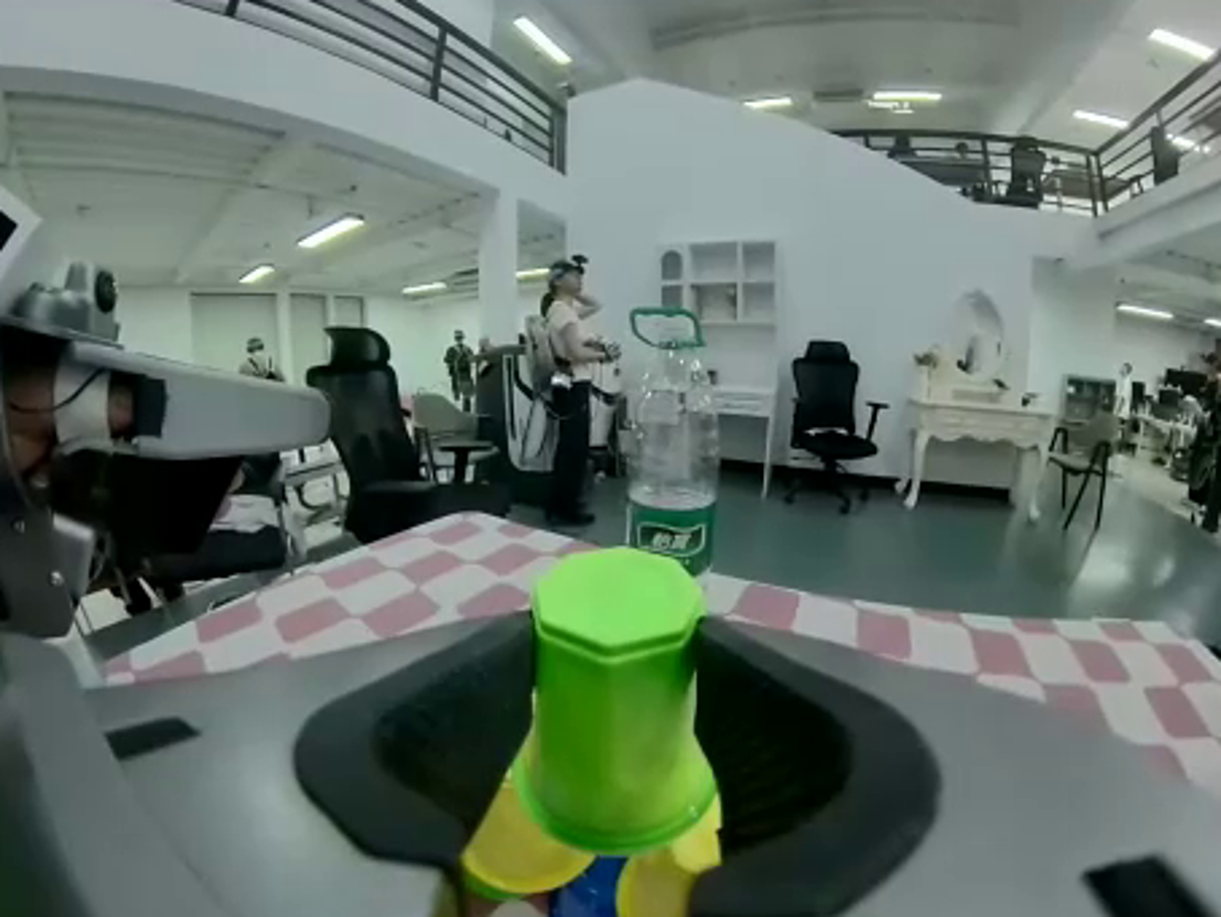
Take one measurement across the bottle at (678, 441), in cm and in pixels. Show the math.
Physical span ≈ 8.6 cm
Edge pixels: (622, 441), (716, 441)
Span in pixels = 716 - 622 = 94 px
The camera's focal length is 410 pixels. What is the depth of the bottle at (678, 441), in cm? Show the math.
Distance from the camera = focal length · physical span / span in pixels = 410 · 8.6 / 94 = 37.5 cm
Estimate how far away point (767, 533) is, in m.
2.256
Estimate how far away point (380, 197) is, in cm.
330.8
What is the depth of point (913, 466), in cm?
260.9
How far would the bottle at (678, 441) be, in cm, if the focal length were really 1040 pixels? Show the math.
Distance from the camera = focal length · physical span / span in pixels = 1040 · 8.6 / 94 = 95.1 cm
